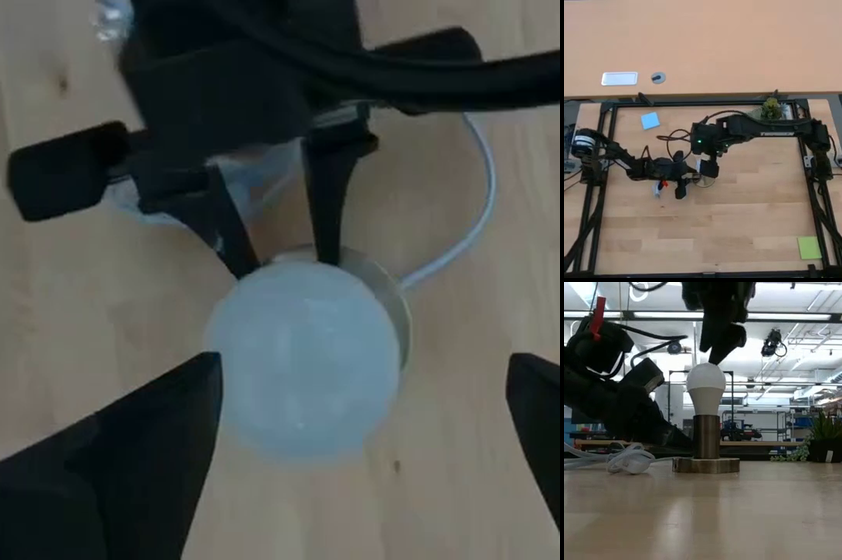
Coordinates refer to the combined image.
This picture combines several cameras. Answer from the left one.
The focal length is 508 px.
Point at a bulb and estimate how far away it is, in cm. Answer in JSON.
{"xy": [305, 358], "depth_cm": 15.8}
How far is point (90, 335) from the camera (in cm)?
28.8
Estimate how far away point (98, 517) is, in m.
0.06
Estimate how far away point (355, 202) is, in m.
0.28
